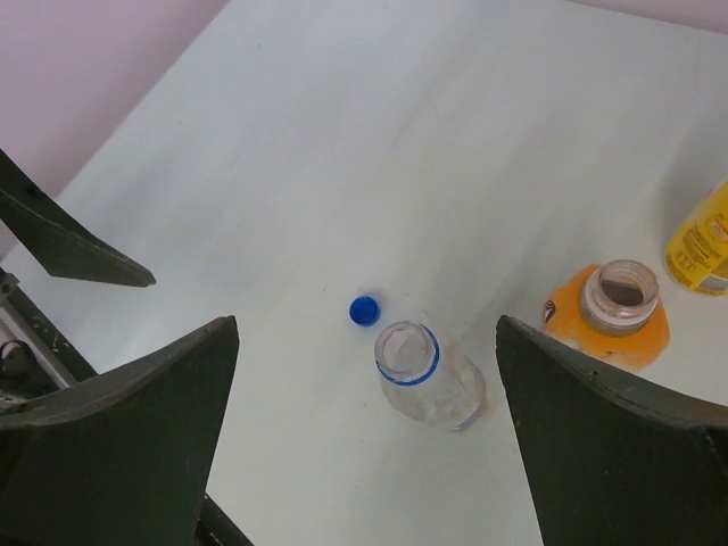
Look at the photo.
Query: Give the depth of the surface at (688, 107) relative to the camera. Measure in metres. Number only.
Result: 0.451
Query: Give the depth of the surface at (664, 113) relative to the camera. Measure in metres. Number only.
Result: 0.456
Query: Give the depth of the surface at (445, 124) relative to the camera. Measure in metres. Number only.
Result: 0.526
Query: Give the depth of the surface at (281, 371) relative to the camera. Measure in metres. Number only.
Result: 0.468
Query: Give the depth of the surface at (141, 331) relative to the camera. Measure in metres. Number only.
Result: 0.536
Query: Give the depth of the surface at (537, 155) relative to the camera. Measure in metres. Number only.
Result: 0.479
